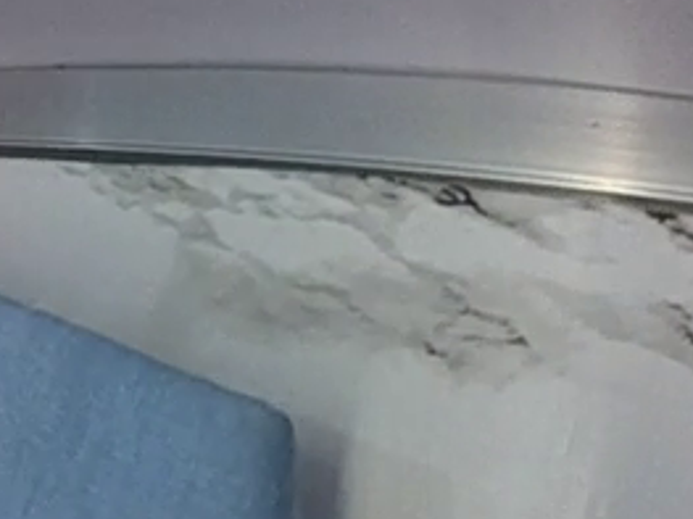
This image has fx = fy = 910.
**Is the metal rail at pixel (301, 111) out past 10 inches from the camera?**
No.

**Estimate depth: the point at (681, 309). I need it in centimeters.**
11.8 centimeters.

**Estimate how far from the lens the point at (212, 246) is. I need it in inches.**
5.6 inches.

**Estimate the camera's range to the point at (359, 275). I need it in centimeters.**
13.3 centimeters.

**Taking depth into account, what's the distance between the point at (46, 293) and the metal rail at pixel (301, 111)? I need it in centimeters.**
5.4 centimeters.

